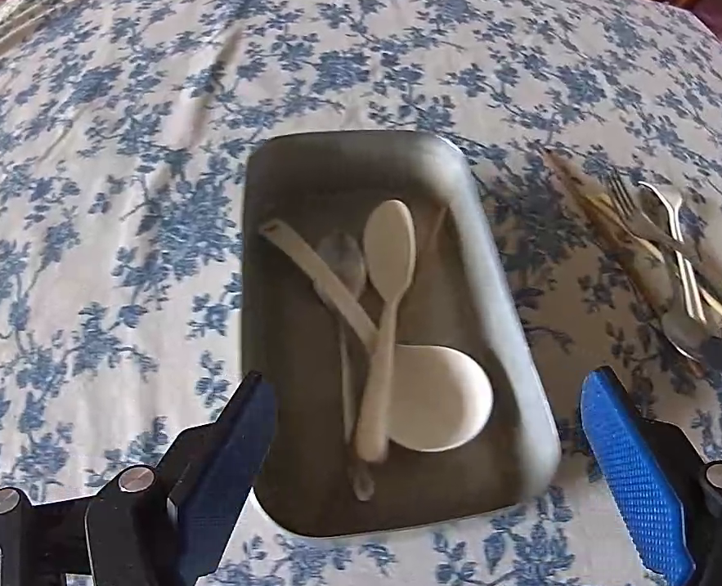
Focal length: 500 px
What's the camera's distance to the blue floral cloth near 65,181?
It's about 31.9 cm away.
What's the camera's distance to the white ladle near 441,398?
It's about 22.6 cm away.
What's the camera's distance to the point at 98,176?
It's about 32.3 cm away.
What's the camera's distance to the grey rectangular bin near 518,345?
It's about 21.6 cm away.
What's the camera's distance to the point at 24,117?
It's about 35.8 cm away.
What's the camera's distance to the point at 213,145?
It's about 34.4 cm away.
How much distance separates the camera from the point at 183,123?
That's 35.5 cm.
